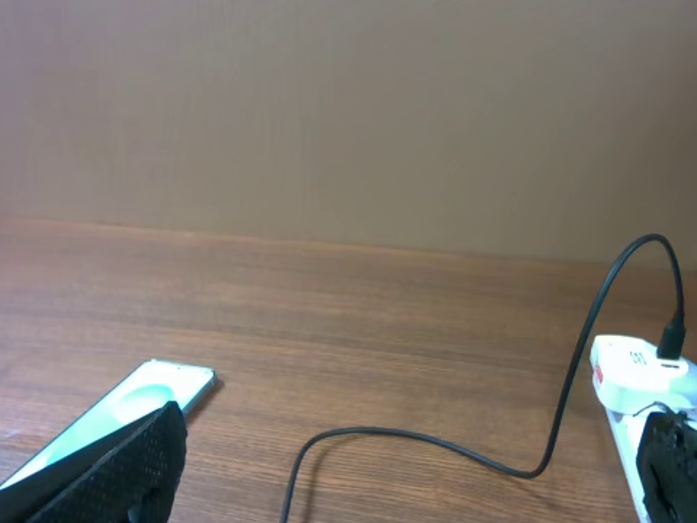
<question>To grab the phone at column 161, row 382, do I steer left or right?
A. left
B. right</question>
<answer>A</answer>
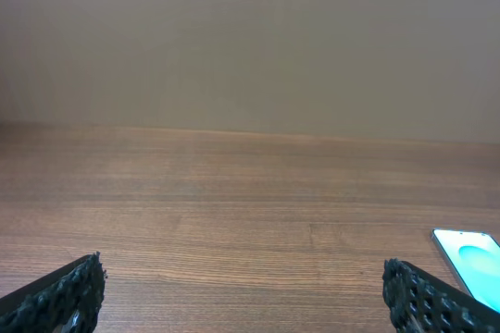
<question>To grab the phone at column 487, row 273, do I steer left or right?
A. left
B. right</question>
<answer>B</answer>
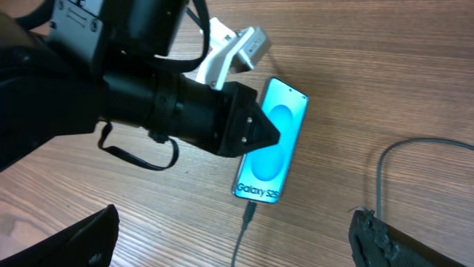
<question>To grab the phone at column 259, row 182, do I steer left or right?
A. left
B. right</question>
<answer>B</answer>
